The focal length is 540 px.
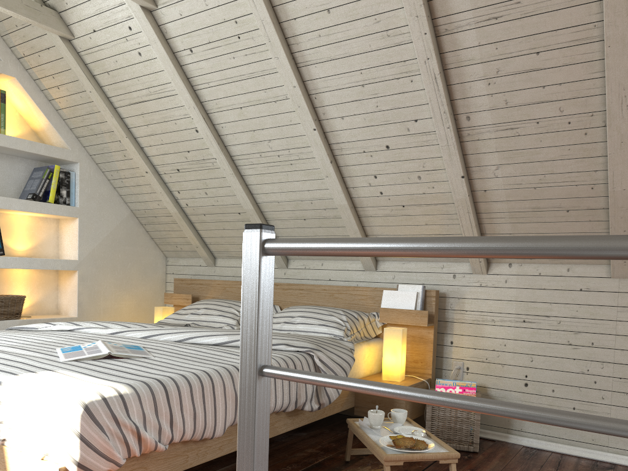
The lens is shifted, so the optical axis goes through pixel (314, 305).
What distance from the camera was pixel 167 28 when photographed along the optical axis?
2367 mm

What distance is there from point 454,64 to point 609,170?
0.69 meters

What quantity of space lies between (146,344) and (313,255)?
5.05ft

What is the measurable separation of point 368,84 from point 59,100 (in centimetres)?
189

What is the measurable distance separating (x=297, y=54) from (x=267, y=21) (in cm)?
17

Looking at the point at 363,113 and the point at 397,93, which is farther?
the point at 363,113

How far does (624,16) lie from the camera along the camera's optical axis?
62.9 inches

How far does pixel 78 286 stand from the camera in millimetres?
3312

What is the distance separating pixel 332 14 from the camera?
2.01 meters

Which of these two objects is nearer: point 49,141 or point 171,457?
point 171,457

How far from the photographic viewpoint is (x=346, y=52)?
2099mm

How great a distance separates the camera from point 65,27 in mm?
2591

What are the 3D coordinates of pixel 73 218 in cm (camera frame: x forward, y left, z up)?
(330, 147, 54)

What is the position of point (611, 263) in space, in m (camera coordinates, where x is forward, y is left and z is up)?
(2.27, -1.25, 0.18)

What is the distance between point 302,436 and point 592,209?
1584 millimetres

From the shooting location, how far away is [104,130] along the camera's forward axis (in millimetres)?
3081

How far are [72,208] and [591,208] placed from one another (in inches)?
110

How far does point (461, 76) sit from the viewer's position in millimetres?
1981

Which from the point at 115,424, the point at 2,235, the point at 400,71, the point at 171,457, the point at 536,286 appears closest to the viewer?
the point at 115,424

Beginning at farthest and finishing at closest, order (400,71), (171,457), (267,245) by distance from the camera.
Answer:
(400,71) → (171,457) → (267,245)

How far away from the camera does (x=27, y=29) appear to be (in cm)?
273

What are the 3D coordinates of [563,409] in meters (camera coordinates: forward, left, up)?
(2.45, -1.13, -0.47)

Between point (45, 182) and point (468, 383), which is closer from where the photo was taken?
point (468, 383)
